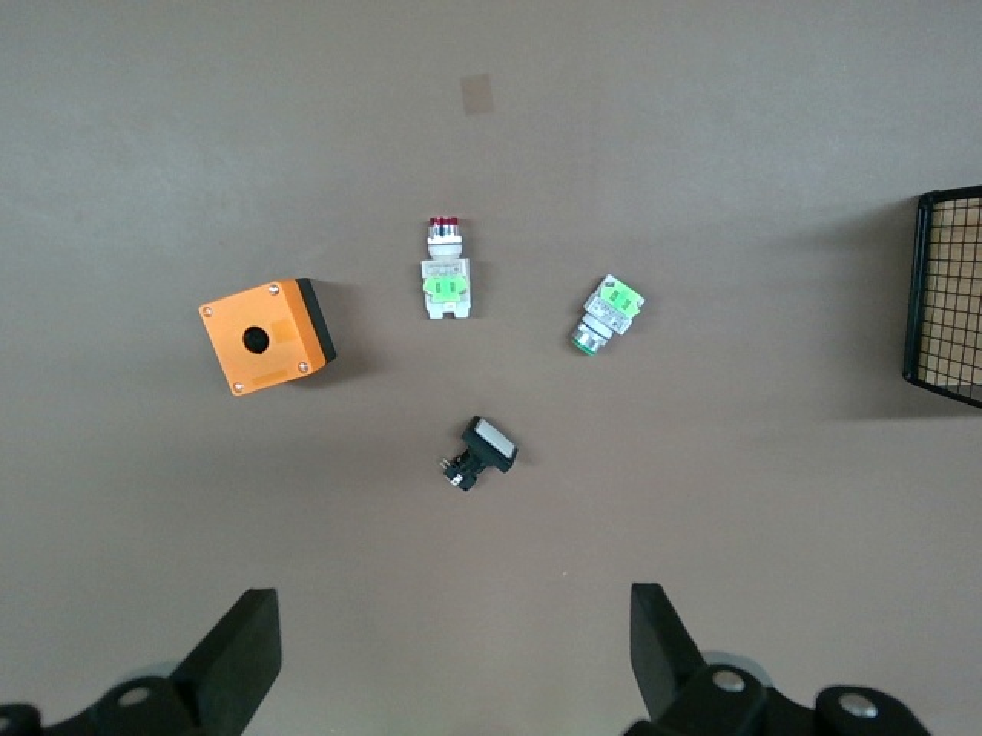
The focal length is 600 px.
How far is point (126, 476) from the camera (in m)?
0.567
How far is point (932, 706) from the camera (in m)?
0.580
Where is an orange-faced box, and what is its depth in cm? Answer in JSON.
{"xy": [267, 330], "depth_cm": 46.2}
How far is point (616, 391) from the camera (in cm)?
52.5
